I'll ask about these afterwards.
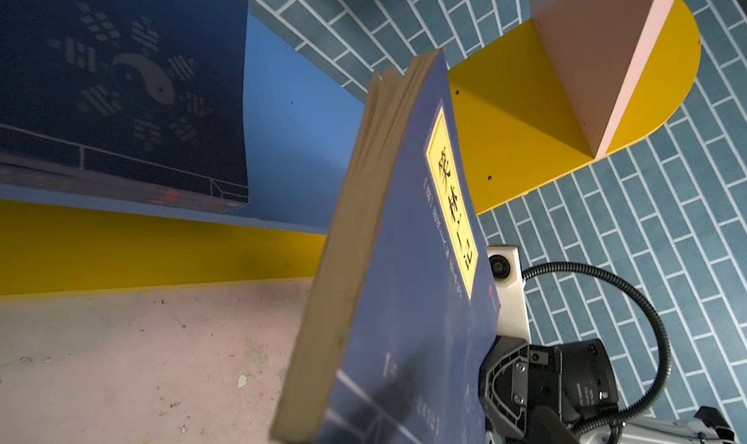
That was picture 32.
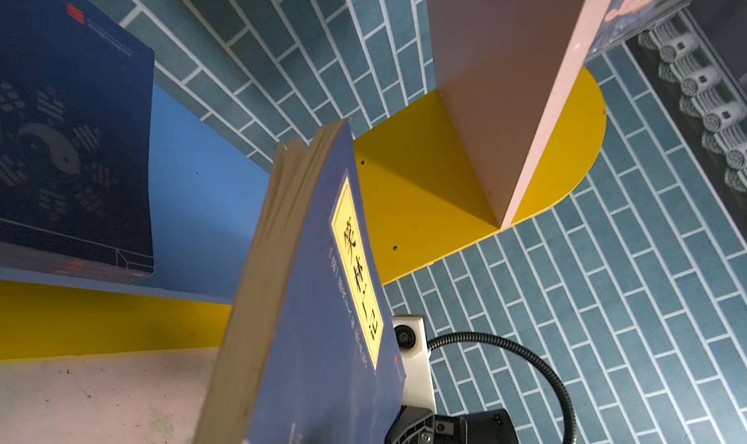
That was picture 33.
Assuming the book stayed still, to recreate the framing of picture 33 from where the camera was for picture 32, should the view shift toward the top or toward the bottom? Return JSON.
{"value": "toward the top"}

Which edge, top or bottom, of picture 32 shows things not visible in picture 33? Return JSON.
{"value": "bottom"}

